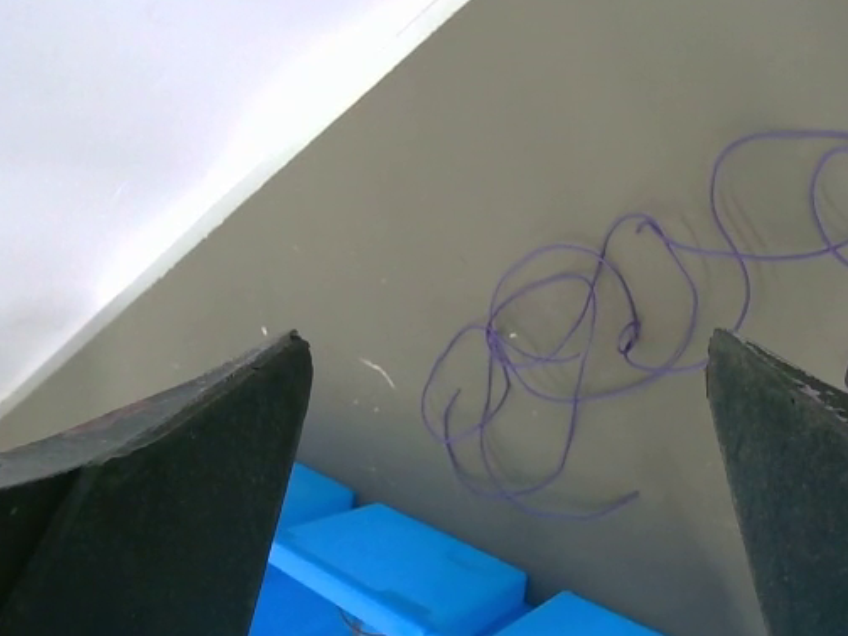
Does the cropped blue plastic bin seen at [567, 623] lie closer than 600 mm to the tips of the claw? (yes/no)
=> Yes
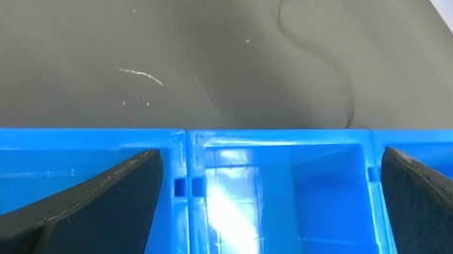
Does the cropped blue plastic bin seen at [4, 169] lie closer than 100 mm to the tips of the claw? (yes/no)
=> No
